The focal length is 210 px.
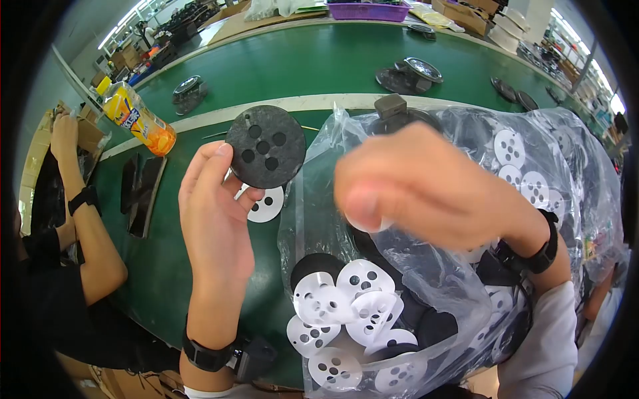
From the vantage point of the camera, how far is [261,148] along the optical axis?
14.5 centimetres

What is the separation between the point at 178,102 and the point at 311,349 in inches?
22.65

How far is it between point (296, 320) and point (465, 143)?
29.5 cm

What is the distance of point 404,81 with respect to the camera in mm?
319

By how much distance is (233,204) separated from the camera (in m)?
0.17

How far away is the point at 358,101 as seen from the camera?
0.30m

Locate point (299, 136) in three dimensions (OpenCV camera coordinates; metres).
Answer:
(-0.019, -0.044, 0.145)

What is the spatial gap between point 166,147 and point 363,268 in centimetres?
40.5

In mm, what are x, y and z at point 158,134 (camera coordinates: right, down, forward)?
(-315, -116, 277)

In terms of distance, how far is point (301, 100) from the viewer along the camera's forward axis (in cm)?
31.8

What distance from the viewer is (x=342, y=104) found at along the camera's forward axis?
307mm

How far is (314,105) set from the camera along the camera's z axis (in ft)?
1.01

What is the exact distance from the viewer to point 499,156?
20.9 cm

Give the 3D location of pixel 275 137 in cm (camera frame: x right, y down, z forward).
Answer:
(-3.7, -4.3, 14.3)

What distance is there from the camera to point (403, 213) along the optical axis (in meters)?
0.08
